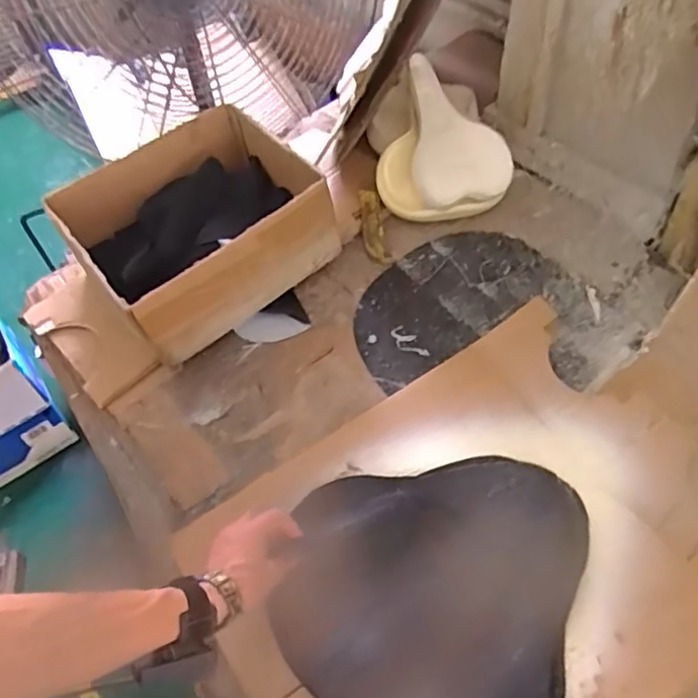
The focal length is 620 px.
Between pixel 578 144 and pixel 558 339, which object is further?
pixel 578 144

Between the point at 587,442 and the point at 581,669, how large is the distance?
0.285 m

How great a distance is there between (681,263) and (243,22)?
89.5cm

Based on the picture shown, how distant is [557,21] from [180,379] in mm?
756

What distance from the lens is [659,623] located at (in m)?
0.613

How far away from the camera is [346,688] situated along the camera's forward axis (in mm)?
605

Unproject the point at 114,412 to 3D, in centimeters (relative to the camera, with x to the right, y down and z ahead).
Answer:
(-32.6, 9.3, 87.9)

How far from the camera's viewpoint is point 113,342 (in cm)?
94.9

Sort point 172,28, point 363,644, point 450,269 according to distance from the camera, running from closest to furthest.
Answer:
1. point 363,644
2. point 450,269
3. point 172,28

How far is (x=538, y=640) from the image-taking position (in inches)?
24.07

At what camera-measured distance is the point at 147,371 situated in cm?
90.1

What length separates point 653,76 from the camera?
34.86 inches

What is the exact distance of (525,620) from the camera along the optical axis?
0.627 m

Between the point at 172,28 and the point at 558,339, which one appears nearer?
the point at 558,339

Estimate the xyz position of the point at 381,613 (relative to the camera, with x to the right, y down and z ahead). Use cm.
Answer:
(3.6, 29.2, 64.6)

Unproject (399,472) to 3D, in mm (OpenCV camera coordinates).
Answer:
(64, 159, 763)

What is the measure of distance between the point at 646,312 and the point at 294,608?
0.648 meters

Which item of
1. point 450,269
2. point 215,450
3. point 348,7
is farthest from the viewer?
point 348,7

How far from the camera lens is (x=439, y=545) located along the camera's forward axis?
683mm

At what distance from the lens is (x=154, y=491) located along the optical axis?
83.5 centimetres

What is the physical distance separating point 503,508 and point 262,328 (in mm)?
443

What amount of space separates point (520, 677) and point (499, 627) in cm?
5.3

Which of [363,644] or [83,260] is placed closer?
[363,644]
